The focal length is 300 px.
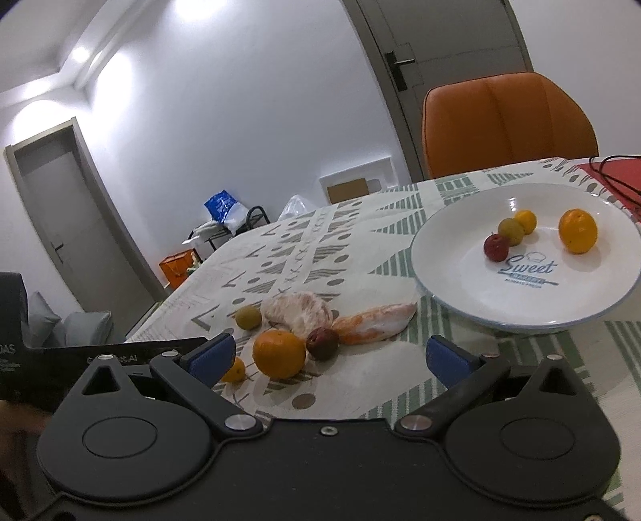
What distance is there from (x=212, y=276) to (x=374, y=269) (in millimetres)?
301

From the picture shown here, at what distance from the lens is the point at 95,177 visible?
6.399 feet

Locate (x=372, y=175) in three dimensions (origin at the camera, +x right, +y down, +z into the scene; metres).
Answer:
(0.250, -0.514, 1.661)

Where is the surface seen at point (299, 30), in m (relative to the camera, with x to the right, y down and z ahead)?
(-0.167, -1.316, 1.296)

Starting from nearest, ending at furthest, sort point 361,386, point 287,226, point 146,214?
point 361,386
point 287,226
point 146,214

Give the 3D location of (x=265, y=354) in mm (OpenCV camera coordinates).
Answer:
(-49, 68, 218)

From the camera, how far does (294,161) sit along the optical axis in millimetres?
1765

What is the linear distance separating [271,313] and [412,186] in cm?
32.8

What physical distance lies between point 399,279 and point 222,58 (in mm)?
1917

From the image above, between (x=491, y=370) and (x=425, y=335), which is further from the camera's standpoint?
(x=425, y=335)

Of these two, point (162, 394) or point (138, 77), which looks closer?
point (162, 394)

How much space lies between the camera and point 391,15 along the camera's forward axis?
114.0 centimetres

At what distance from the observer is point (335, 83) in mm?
1440

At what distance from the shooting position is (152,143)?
1.912 metres

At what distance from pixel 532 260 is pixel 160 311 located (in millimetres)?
515

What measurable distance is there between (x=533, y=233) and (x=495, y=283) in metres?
0.084

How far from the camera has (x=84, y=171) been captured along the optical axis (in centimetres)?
189.3

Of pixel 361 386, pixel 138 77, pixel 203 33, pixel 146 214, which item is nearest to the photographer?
pixel 361 386

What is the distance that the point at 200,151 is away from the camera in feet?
6.146

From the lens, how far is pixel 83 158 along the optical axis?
1826mm

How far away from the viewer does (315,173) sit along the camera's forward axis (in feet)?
5.825

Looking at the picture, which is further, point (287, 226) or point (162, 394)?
point (287, 226)

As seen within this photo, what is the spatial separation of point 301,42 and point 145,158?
1.544 meters
